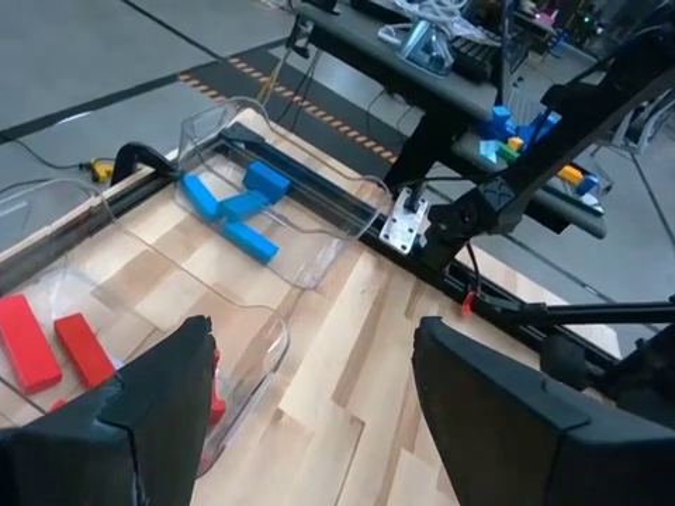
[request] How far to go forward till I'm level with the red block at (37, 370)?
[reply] About 0.217 metres.
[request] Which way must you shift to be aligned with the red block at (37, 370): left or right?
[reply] Left.
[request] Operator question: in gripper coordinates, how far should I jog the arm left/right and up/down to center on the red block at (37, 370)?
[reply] 0.203 metres to the left, then 0.157 metres down.
